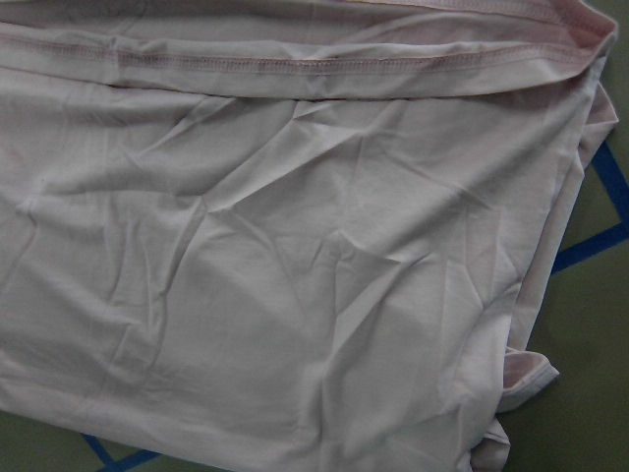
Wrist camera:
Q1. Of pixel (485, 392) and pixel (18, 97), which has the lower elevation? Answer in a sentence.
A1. It's pixel (18, 97).

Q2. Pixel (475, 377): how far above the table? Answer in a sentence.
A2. It's 0.7 in up.

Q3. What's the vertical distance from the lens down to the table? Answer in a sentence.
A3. It's 10.1 in up.

